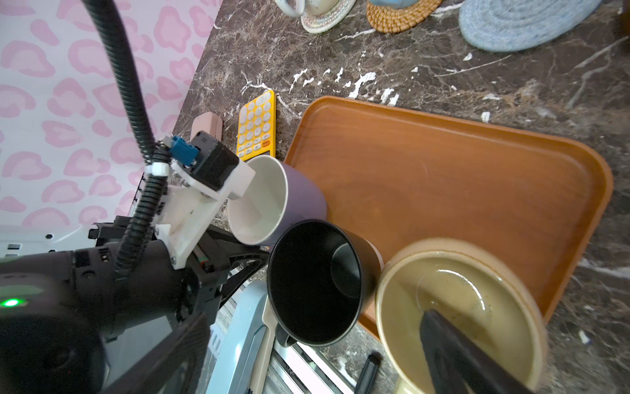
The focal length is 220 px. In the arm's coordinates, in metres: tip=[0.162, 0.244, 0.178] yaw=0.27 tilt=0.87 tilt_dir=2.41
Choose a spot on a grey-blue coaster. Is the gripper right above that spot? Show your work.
Grey-blue coaster: at (499, 25)
Where the gripper would land: (364, 297)
Offset right in the picture ≈ 0.121 m
Offset up in the picture ≈ 0.234 m
Picture right, in the arm's axes = (cos(yaw), sin(yaw)) = (cos(0.27), sin(0.27)) = (0.964, 0.267)
Picture up, in the arm's axes = (-sin(yaw), cos(yaw)) = (-0.267, 0.964)
Move = offset right × picture right + offset up × picture up = 0.121 × (0.964, 0.267) + 0.234 × (-0.267, 0.964) = (0.054, 0.258) m
New position = tip + move = (0.162, 0.244) + (0.054, 0.258) = (0.216, 0.502) m
Distance to move = √(0.054² + 0.258²) = 0.264 m
Lined up (within 0.02 m)? 0.264 ≥ 0.02, so no
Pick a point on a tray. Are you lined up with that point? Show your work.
Tray: at (414, 175)
Where the gripper would land: (364, 297)
Offset right in the picture ≈ 0.028 m
Offset up in the picture ≈ 0.104 m
Picture right, in the arm's axes = (cos(yaw), sin(yaw)) = (cos(0.27), sin(0.27)) = (0.964, 0.267)
Picture up, in the arm's axes = (-sin(yaw), cos(yaw)) = (-0.267, 0.964)
Move = offset right × picture right + offset up × picture up = 0.028 × (0.964, 0.267) + 0.104 × (-0.267, 0.964) = (-0.001, 0.108) m
New position = tip + move = (0.162, 0.244) + (-0.001, 0.108) = (0.161, 0.352) m
Distance to move = √((-0.001)² + 0.108²) = 0.108 m
Lined up (within 0.02 m)? 0.108 ≥ 0.02, so no
